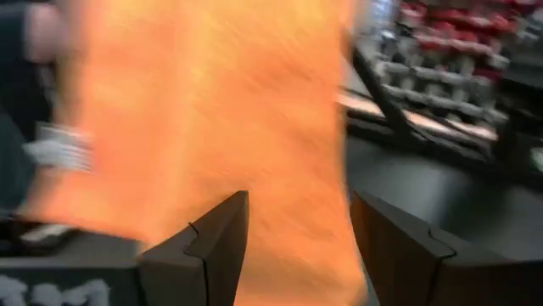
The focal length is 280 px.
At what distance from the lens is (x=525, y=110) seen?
1.087 feet

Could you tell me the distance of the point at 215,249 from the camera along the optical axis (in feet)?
0.21

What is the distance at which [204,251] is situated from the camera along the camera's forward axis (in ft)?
0.20

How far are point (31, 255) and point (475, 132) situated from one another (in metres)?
0.56

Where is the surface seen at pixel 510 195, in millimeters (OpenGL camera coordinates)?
(293, -50, -336)

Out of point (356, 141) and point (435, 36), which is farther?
point (435, 36)

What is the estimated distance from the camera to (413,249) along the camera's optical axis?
66mm

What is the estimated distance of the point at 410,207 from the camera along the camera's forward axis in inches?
12.11

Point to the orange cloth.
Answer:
(212, 110)

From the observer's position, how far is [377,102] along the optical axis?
0.42 meters

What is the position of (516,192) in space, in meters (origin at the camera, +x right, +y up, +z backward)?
(0.306, -0.048, -0.341)

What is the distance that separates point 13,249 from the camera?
8.15 inches

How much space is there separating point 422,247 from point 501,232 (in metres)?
0.30

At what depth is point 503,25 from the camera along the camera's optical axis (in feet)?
4.46

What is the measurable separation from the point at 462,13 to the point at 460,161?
1509 mm

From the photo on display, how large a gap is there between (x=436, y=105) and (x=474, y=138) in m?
1.48

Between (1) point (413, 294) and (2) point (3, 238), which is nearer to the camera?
(1) point (413, 294)

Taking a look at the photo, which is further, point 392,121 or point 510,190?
point 392,121
